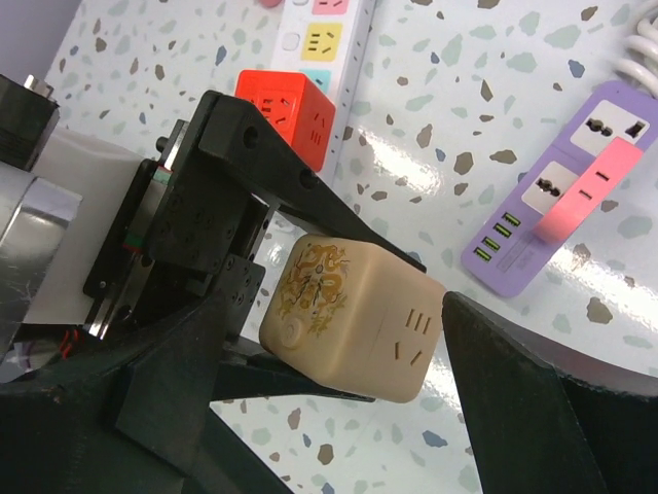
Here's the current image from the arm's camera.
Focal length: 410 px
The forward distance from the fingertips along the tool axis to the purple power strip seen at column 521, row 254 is 9.7 cm.
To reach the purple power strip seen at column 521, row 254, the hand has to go right.
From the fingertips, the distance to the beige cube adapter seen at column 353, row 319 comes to 1.0 cm.
